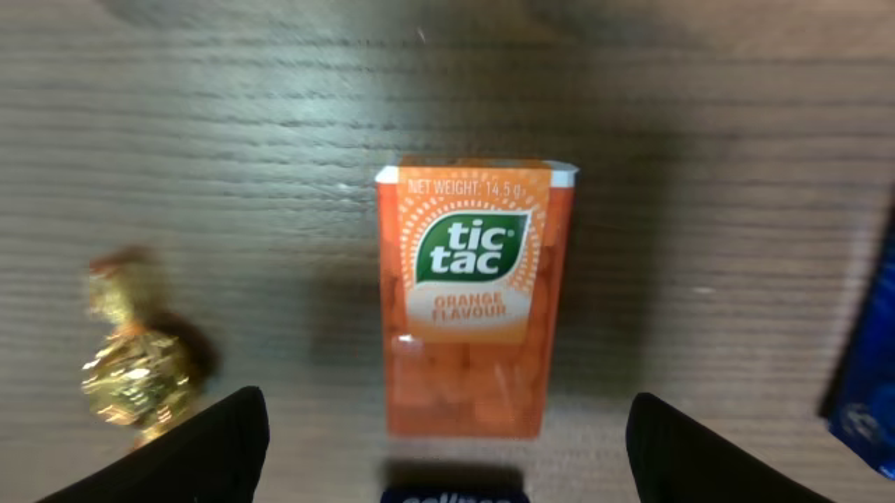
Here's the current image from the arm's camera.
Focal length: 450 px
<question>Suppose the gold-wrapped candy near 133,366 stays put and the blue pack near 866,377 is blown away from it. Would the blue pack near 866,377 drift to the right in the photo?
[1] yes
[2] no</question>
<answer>[1] yes</answer>
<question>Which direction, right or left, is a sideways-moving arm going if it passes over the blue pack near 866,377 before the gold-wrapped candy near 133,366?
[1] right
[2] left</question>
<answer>[2] left</answer>
